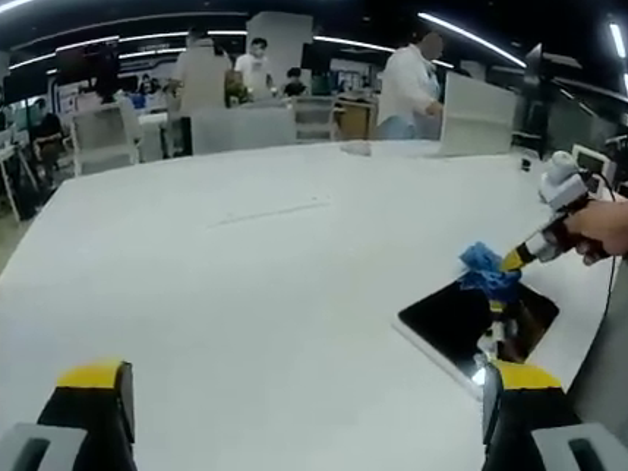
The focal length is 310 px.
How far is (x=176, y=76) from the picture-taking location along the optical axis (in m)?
2.039

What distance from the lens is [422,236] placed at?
590 millimetres

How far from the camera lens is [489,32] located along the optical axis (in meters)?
3.905

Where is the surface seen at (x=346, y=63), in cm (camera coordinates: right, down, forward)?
(62.9, -324.8, 521.5)

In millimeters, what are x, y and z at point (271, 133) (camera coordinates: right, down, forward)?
(-179, -436, 1274)

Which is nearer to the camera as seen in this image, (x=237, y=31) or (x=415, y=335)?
(x=415, y=335)

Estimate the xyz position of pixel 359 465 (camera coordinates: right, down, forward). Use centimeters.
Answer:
(4.0, 19.4, 20.8)

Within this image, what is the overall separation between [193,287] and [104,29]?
219.27 inches

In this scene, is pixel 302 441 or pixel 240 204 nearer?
pixel 302 441

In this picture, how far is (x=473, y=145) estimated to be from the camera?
132.7cm

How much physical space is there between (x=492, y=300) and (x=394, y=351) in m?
0.187

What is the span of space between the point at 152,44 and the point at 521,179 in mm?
5788

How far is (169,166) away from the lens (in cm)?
115.8

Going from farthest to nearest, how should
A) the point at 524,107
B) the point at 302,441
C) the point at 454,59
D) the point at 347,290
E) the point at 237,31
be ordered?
the point at 454,59 → the point at 237,31 → the point at 524,107 → the point at 347,290 → the point at 302,441

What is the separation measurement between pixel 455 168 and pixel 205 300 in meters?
1.063

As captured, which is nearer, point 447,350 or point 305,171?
point 447,350

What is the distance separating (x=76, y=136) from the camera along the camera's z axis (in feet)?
4.608

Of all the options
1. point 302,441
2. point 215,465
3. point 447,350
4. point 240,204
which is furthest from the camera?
point 240,204

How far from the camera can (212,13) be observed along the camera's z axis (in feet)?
12.936

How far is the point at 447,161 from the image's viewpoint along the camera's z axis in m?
1.229

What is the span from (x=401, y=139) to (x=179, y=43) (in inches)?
191.12

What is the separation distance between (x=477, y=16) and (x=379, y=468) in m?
5.613

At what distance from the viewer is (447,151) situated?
1253mm
